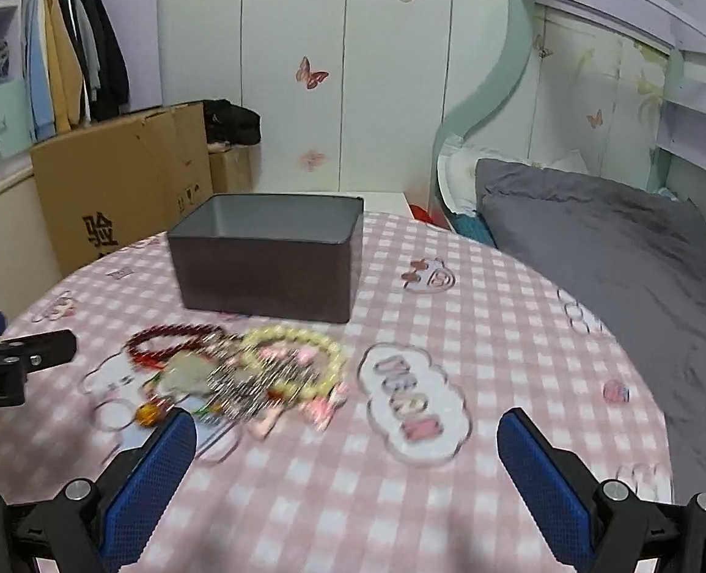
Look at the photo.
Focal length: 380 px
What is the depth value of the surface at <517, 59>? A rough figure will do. about 1181 millimeters
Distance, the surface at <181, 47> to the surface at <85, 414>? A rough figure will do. about 1519 millimeters
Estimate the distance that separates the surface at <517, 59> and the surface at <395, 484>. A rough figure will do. about 1545 millimeters
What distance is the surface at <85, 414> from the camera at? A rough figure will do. about 190 millimeters
